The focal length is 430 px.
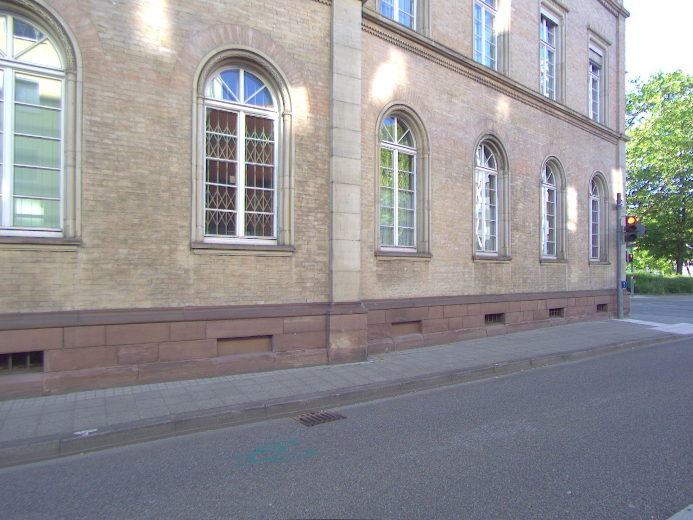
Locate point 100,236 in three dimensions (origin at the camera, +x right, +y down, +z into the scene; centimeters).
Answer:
(-314, -29, 535)

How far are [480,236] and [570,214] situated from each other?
4296mm

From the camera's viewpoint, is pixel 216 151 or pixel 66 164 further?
pixel 216 151

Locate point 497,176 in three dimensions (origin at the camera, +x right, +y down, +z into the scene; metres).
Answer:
(3.74, -2.00, 10.75)

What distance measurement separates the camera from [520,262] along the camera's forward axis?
11155 millimetres

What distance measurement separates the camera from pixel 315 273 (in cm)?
686

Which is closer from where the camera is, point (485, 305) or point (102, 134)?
point (102, 134)

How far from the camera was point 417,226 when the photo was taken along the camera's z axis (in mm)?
8852

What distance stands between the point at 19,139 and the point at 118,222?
1.73 meters

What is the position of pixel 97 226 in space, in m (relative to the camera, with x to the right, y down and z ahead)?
(-3.16, -0.40, 5.33)

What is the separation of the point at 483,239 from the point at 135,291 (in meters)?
8.14

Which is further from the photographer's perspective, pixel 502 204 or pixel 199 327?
pixel 502 204

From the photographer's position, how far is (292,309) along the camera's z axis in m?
6.57

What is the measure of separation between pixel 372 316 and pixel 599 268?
1014 cm

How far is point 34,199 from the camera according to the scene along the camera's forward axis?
5.54 meters

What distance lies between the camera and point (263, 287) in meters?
6.39

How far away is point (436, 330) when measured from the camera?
8.87m

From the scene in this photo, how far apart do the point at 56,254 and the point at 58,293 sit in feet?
1.54

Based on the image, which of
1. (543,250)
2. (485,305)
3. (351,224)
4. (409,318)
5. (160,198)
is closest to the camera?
(160,198)

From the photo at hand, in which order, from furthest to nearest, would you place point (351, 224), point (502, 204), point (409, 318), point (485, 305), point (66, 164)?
point (502, 204), point (485, 305), point (409, 318), point (351, 224), point (66, 164)

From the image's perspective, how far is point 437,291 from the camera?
29.7 ft

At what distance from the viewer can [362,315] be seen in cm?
741

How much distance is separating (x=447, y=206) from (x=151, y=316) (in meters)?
6.30
